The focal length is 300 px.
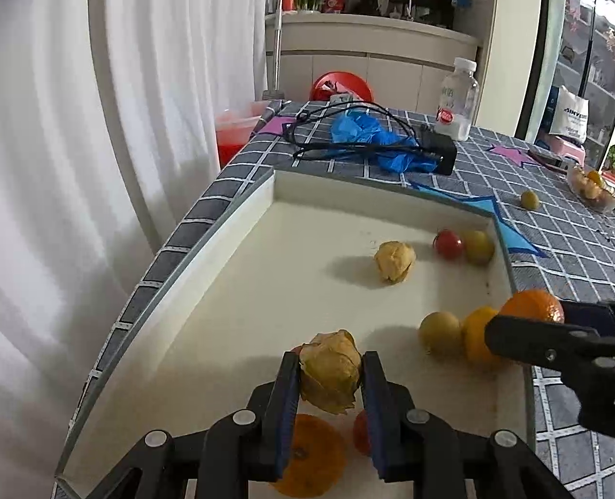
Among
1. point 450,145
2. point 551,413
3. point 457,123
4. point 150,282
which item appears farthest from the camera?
point 457,123

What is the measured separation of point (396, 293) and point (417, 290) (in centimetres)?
1.6

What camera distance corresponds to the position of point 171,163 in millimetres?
687

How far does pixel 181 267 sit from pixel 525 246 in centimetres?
30.0

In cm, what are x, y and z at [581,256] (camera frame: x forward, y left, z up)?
(23.1, -31.2, 0.5)

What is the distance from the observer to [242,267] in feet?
0.698

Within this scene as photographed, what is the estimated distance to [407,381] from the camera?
0.143 metres

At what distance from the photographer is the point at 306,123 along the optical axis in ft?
1.533

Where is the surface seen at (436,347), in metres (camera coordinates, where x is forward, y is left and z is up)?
(0.142, -0.069, -0.052)

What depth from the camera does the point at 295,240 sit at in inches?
9.29

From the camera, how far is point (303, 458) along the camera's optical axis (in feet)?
0.293

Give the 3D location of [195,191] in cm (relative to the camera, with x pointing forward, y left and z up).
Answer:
(83.7, 33.6, 18.0)

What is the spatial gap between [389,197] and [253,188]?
0.115m

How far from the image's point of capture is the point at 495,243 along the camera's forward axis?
0.666 ft

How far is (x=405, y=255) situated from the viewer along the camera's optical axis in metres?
0.188

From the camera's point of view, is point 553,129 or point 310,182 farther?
point 553,129

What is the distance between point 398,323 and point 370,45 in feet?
5.097

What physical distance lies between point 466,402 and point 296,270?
5.57 inches

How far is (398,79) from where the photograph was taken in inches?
52.08

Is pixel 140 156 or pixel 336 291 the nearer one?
pixel 336 291

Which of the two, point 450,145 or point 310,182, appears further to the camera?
point 450,145

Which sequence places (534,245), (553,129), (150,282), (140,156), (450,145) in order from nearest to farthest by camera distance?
(150,282) → (534,245) → (450,145) → (140,156) → (553,129)

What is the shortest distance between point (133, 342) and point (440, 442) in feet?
0.477
